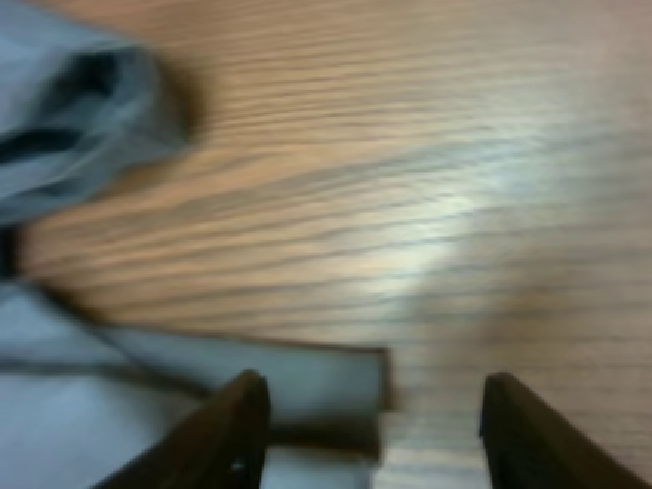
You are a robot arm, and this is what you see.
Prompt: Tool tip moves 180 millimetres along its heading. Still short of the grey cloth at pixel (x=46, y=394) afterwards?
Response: no

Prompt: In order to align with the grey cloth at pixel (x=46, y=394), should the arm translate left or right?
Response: left

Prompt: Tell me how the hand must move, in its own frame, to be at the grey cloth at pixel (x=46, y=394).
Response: 145 millimetres left / 87 millimetres down / 87 millimetres forward

